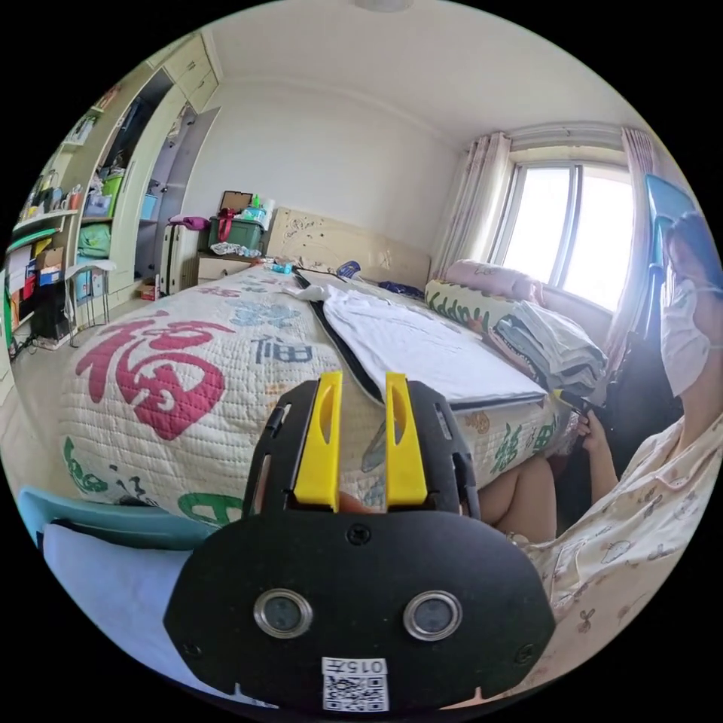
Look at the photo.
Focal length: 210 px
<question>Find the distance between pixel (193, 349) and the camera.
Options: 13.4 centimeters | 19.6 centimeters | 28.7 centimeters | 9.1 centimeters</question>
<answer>28.7 centimeters</answer>
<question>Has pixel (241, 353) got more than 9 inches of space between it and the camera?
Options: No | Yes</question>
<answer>Yes</answer>
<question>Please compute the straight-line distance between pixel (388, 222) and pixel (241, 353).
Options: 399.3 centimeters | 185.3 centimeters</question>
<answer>399.3 centimeters</answer>
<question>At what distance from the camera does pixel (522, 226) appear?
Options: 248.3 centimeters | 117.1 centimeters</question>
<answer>248.3 centimeters</answer>
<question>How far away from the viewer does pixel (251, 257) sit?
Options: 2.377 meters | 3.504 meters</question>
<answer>2.377 meters</answer>
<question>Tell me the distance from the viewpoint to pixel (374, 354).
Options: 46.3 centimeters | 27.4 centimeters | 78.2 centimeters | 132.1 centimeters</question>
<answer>46.3 centimeters</answer>
